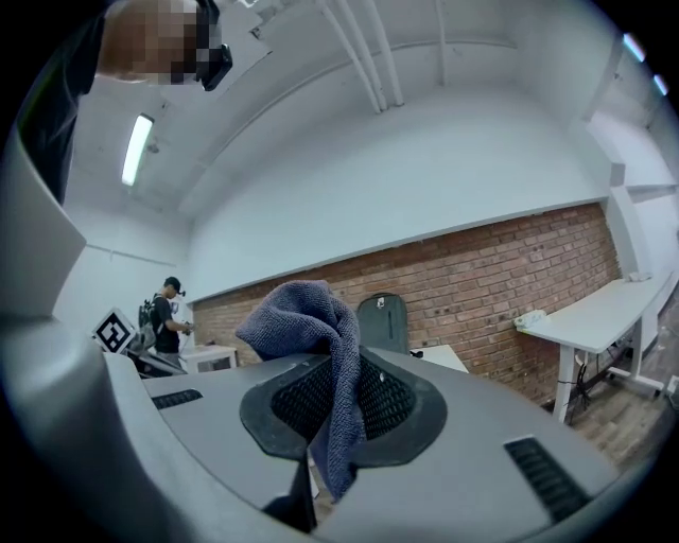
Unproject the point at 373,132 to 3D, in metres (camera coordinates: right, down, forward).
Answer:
(0.234, -1.205, 1.138)

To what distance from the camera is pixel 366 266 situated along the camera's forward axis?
1120mm

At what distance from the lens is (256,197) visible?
5.262 feet

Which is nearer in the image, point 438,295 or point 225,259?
point 438,295

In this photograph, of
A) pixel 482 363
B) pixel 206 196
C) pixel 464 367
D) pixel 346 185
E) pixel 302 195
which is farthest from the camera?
pixel 206 196

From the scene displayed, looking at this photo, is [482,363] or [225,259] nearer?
[482,363]

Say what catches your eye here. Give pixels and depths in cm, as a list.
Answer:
- cloth [309,340]: 9.4 cm

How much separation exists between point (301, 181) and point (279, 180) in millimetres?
348

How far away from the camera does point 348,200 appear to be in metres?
1.106

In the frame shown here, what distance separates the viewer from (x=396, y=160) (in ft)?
3.334

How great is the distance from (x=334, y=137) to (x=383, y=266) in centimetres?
134.2

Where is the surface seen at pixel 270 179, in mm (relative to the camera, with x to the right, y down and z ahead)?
(-869, -1015, 1567)

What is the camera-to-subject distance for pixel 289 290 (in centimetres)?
10.6

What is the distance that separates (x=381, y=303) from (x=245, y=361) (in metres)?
1.616

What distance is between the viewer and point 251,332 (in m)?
0.093

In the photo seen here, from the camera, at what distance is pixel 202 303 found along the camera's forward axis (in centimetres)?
207.6

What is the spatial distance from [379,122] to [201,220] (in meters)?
3.292

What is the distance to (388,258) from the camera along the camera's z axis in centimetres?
106.8
